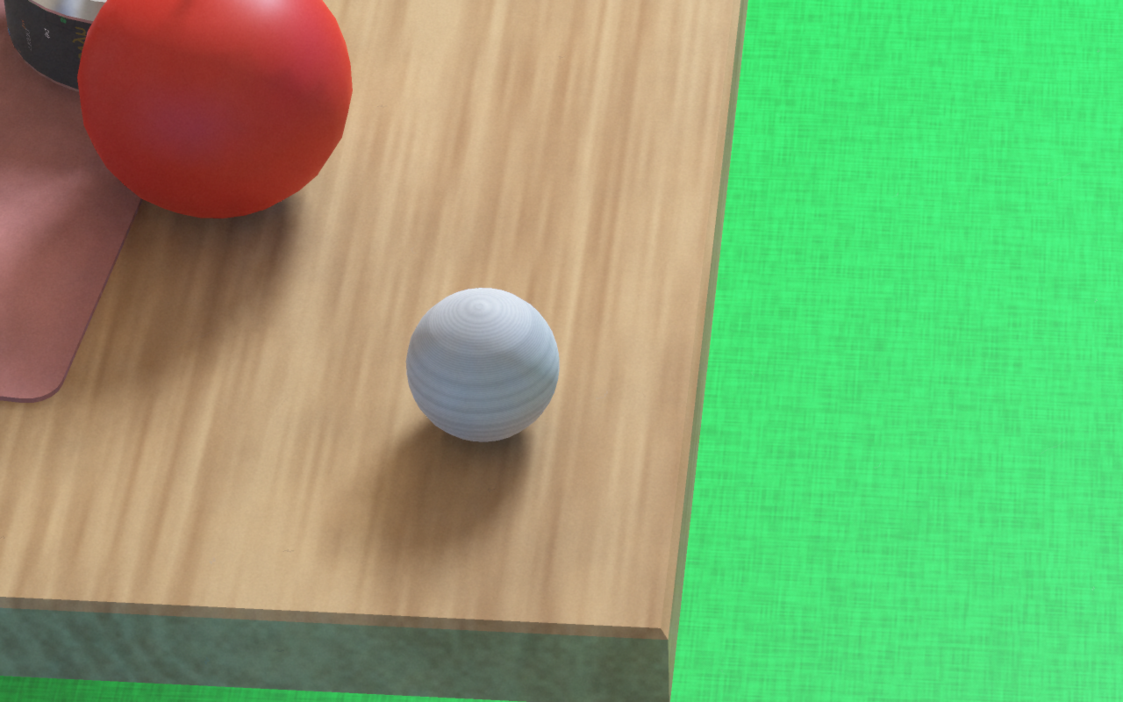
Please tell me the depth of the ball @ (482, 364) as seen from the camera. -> 1.113 m
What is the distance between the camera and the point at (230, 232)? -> 1.209 m
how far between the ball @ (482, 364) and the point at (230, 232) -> 0.125 m
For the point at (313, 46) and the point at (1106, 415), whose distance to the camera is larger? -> The point at (1106, 415)
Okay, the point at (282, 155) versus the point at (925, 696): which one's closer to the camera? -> The point at (282, 155)
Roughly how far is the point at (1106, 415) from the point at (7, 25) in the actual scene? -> 0.937 m
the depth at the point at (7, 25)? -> 1.270 m
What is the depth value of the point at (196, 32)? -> 1.166 m
